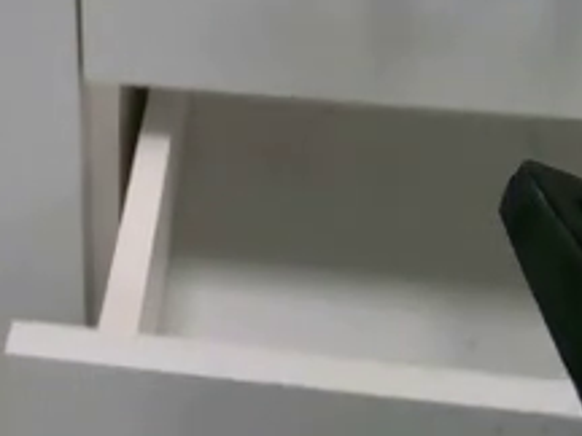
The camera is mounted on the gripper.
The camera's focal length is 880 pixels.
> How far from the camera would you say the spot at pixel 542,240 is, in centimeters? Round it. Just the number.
13
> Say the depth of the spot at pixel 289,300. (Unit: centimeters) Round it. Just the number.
61
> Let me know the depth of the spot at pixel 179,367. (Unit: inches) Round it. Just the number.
13
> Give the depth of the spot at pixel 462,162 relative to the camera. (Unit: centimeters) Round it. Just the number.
73
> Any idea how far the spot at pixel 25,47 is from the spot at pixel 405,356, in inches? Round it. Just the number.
12
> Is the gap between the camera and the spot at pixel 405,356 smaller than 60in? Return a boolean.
true
